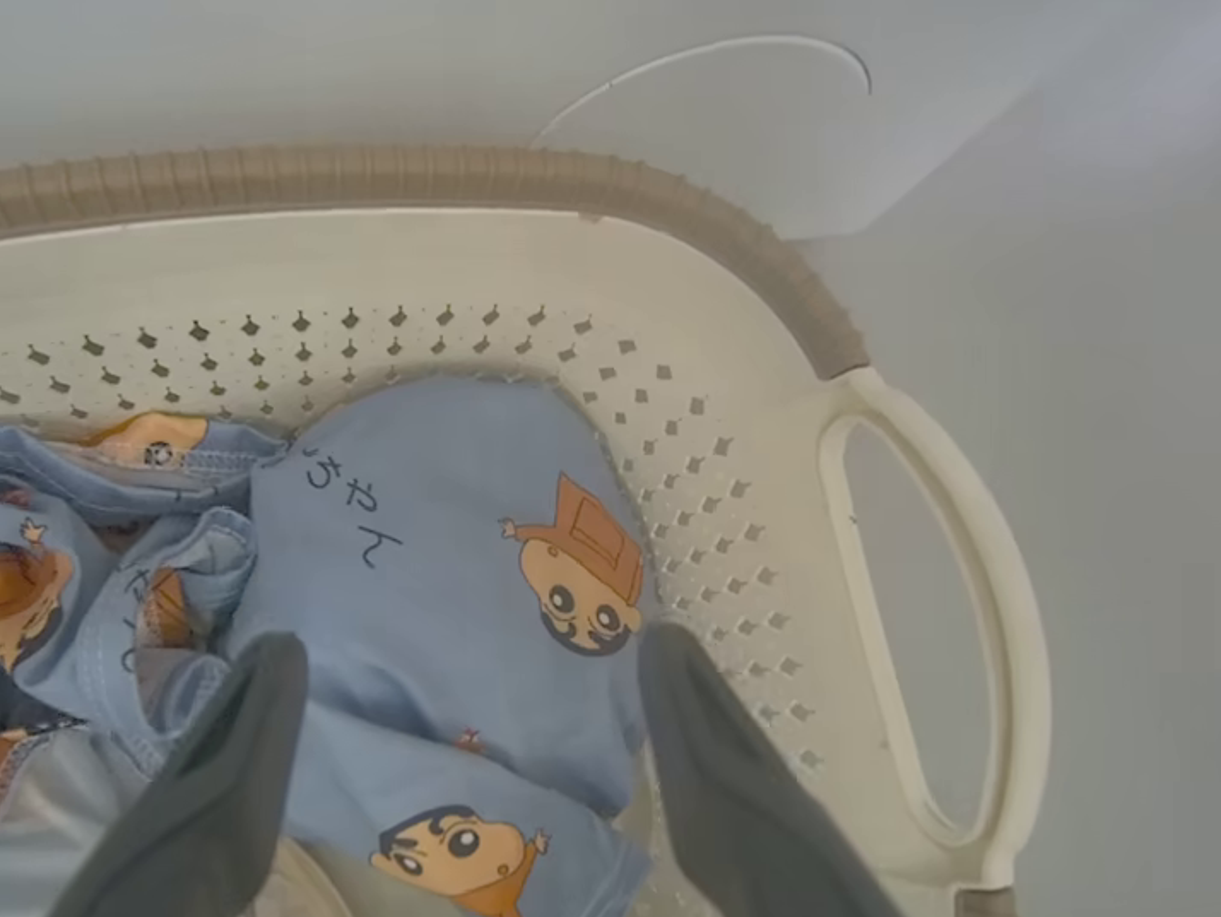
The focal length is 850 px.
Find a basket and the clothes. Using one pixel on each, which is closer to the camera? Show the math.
Basket: pixel (86, 189), depth ≈ 16.7 cm
Clothes: pixel (445, 591), depth ≈ 20.7 cm
Compare the depths: 16.7 < 20.7
Answer: basket
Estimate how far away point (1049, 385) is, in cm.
35.5
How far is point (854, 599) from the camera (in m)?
0.19
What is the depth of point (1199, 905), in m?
0.32
